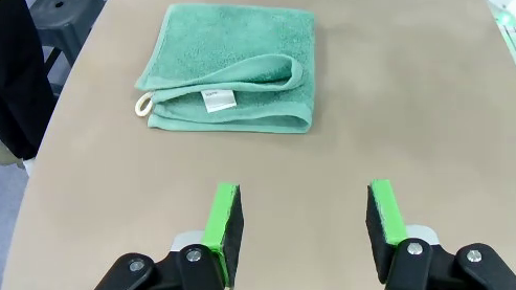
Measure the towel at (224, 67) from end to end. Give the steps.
Actual size ≈ 19.2 cm
Endpoints: (147, 66), (314, 70)
Size in pixels = √((314 − 147)² + (70 − 66)²) = 167 px
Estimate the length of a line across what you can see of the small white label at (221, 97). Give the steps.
Actual size ≈ 3.3 cm
Endpoints: (204, 102), (234, 94)
Size in pixels = √((234 − 204)² + (102 − 94)²) = 31 px
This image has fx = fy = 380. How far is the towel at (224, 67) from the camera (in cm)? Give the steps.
Distance = focal length × actual size ÷ size in pixels = 380 × 19.2 ÷ 167 = 43.7 cm
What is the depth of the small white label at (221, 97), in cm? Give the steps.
Distance = focal length × actual size ÷ size in pixels = 380 × 3.3 ÷ 31 = 40.5 cm
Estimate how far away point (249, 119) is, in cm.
39.1
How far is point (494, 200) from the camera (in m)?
0.363
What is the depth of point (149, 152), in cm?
35.7
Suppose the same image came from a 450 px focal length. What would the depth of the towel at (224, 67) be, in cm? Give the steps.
Distance = focal length × actual size ÷ size in pixels = 450 × 19.2 ÷ 167 = 51.7 cm
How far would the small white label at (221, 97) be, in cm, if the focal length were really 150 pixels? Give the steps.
Distance = focal length × actual size ÷ size in pixels = 150 × 3.3 ÷ 31 = 16.0 cm
